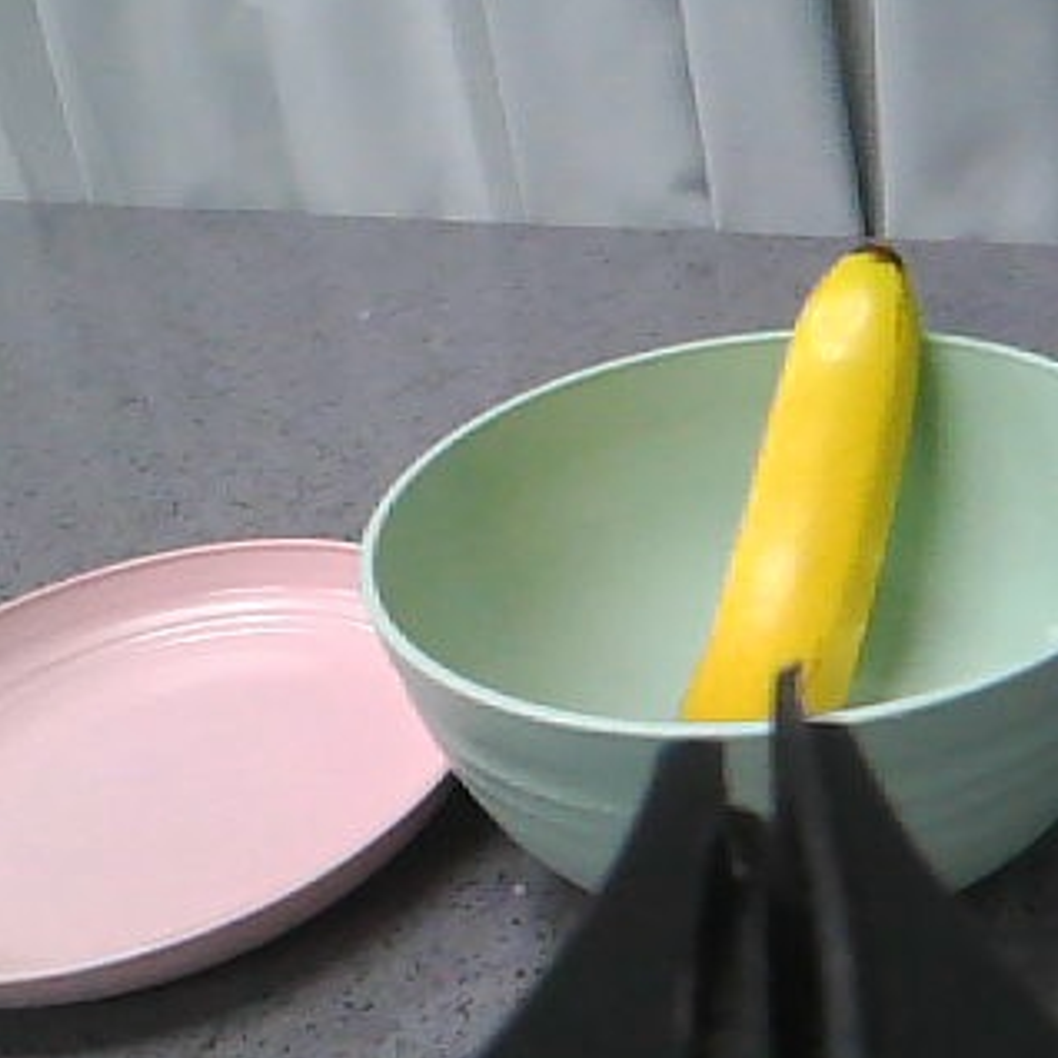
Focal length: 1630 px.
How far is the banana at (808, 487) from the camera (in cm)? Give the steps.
Real size ≈ 3.8 cm
Edges: (757, 473), (891, 512)
Apparent size = √((891 - 757)² + (512 - 473)²) = 140 px
Distance from the camera = focal length × real size / apparent size = 1630 × 3.8 / 140 = 44.2 cm
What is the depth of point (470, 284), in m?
0.85
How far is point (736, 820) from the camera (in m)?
0.10
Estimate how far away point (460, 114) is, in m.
0.92
